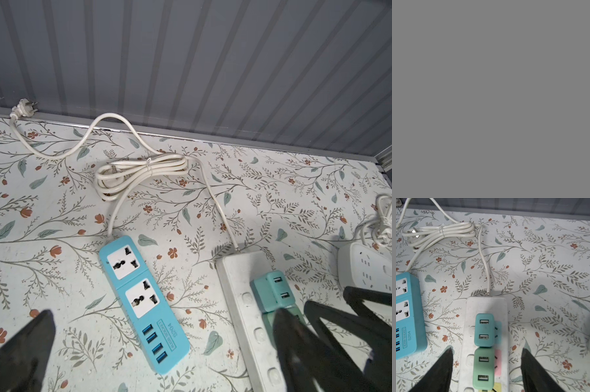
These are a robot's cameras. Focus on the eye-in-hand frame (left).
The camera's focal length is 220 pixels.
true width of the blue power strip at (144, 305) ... 5.0cm
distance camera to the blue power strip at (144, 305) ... 27.6cm
